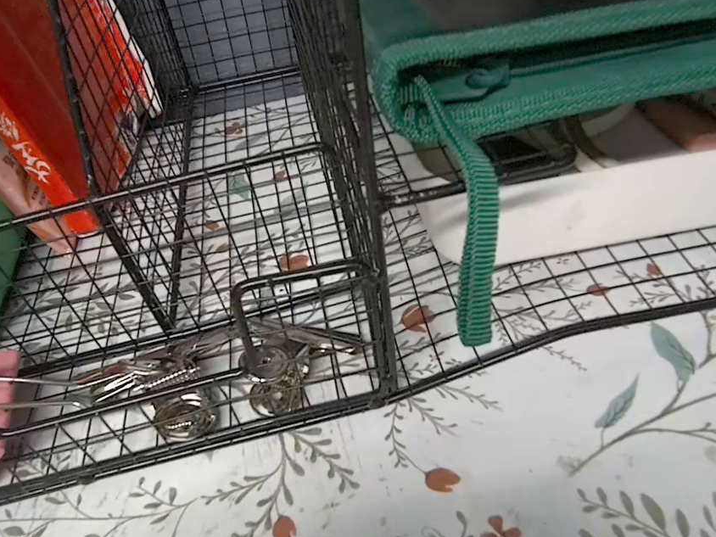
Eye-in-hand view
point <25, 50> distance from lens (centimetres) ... 28.4
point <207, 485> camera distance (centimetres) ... 21.2
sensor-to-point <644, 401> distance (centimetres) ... 21.2
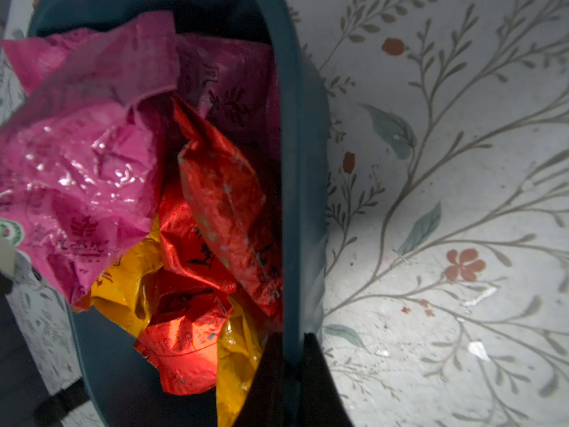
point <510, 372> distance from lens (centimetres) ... 10.6
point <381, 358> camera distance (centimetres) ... 13.5
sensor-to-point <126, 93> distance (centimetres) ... 7.8
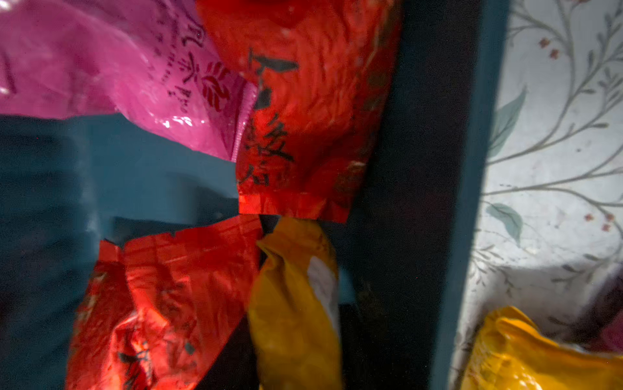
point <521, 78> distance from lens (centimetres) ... 10.0
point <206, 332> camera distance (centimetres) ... 8.7
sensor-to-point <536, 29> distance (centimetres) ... 9.6
